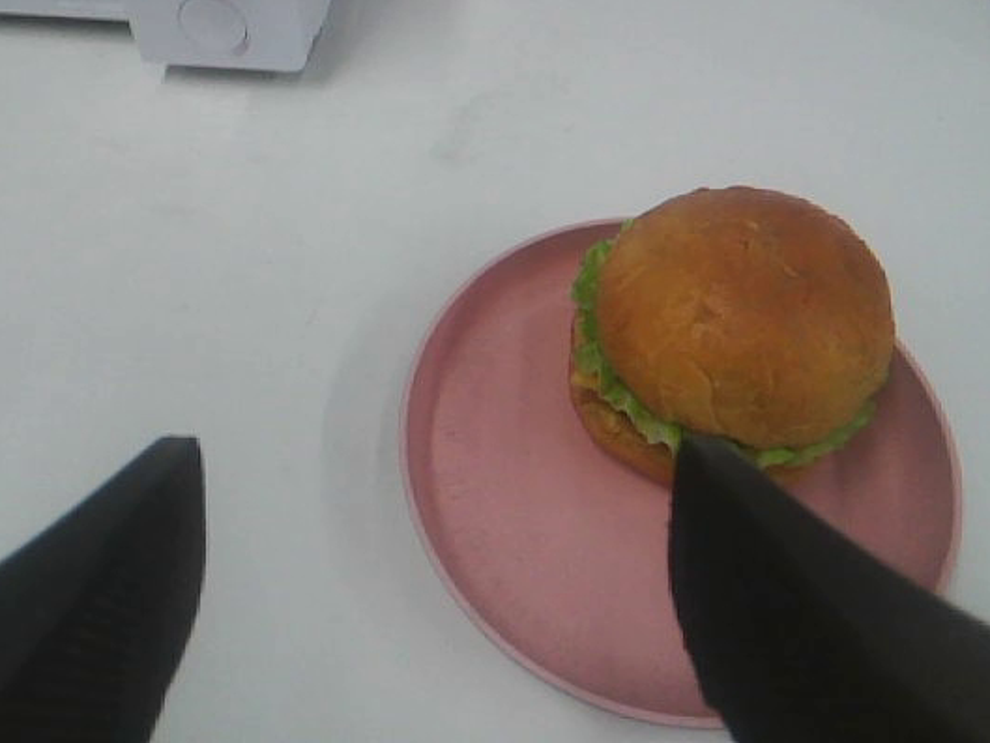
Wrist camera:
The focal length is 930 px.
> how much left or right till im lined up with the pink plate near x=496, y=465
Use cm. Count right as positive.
2.8
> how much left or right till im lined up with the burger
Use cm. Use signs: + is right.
9.9
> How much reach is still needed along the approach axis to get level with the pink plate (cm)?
22.3
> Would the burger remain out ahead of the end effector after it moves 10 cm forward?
yes
